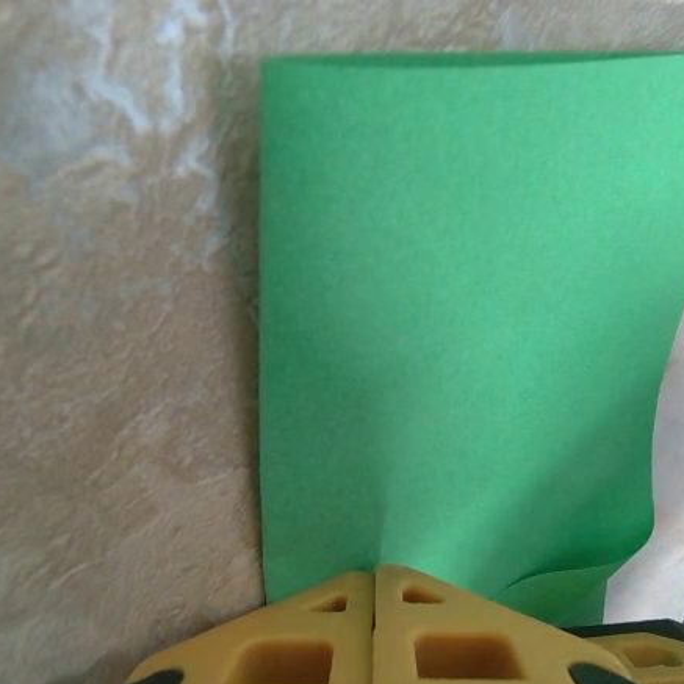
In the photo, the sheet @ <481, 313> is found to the right of the gripper.
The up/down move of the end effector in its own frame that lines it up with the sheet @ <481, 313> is 43 millimeters up.
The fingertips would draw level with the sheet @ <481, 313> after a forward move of 9 millimeters.
